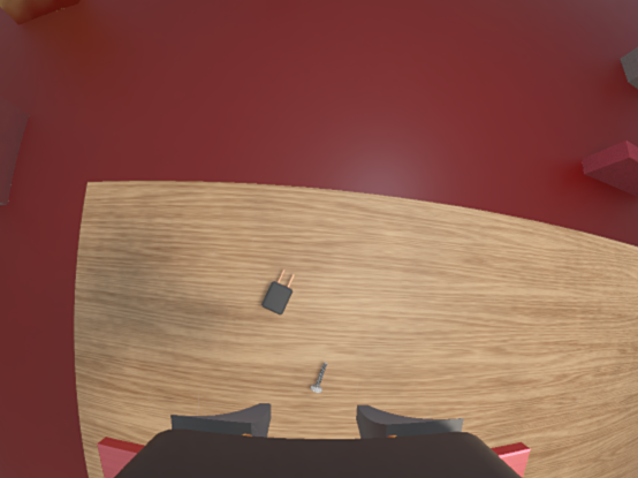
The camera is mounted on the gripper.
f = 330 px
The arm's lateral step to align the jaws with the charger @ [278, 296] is 3.6 centimeters to the left.
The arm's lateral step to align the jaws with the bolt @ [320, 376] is 1.4 centimeters to the right.
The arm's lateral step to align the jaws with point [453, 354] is 19.7 centimeters to the right.
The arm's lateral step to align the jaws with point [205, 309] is 12.9 centimeters to the left.
